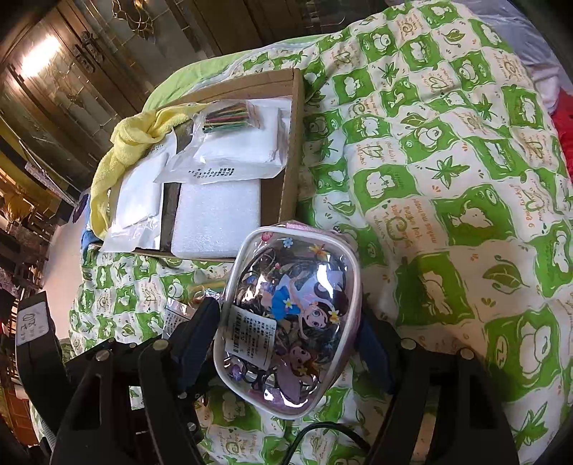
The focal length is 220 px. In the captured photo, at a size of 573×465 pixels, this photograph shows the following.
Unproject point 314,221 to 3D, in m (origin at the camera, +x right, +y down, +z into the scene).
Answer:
(0.024, -0.015, 0.170)

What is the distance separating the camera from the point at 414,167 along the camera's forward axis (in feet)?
0.414

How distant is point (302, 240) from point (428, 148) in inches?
4.54

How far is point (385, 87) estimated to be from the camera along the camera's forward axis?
0.536ft

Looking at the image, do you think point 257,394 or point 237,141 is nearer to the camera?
point 257,394

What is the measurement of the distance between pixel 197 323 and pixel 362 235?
0.374ft

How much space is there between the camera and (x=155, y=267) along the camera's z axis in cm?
20.8

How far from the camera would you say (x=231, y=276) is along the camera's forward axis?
0.114 metres

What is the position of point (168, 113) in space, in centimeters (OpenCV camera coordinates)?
(-13.6, -15.1, 20.5)

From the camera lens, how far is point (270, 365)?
9.4 centimetres

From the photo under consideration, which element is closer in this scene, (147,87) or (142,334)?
(142,334)

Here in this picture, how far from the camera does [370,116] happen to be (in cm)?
17.1

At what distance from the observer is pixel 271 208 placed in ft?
0.537

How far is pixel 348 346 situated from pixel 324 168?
15.5 cm

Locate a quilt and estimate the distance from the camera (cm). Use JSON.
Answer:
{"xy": [448, 150], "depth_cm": 10.7}

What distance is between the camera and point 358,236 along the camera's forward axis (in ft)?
0.477

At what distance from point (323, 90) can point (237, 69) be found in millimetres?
156

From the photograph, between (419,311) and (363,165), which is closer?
(419,311)
